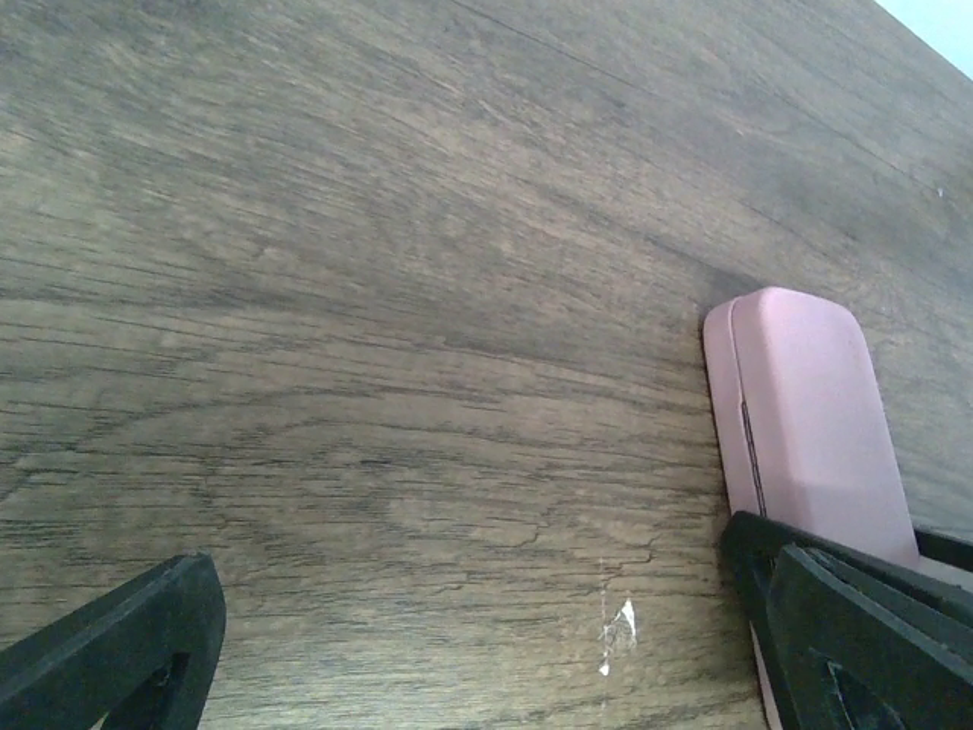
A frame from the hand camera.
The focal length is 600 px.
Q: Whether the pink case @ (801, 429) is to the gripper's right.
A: Yes
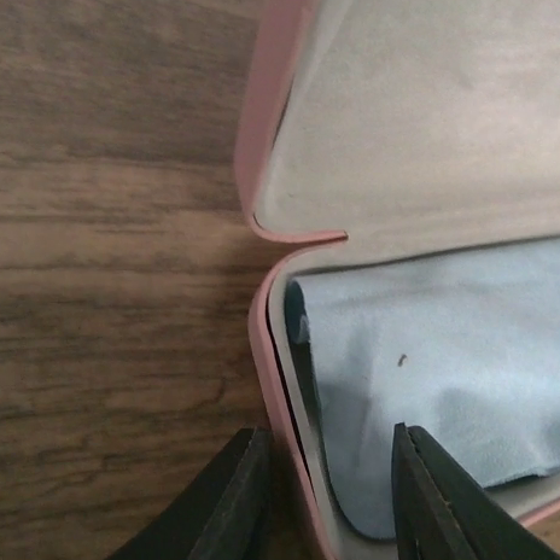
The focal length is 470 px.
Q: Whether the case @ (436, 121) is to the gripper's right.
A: Yes
